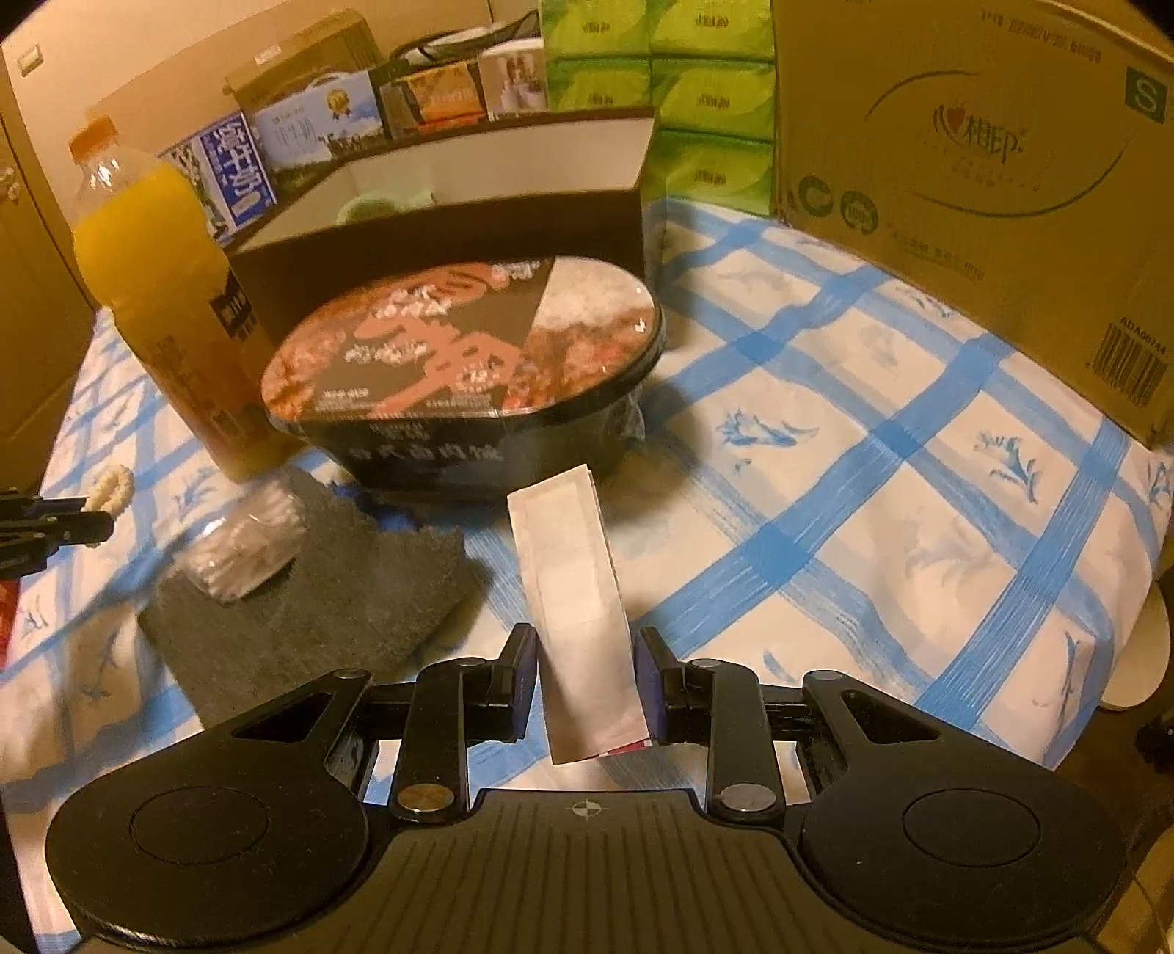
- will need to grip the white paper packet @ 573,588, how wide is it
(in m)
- 0.027 m
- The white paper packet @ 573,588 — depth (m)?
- 0.155 m
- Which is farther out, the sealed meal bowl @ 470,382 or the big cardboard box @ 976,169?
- the big cardboard box
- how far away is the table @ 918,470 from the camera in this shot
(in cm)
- 26.3 cm
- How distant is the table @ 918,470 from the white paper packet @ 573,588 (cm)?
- 22.0 cm
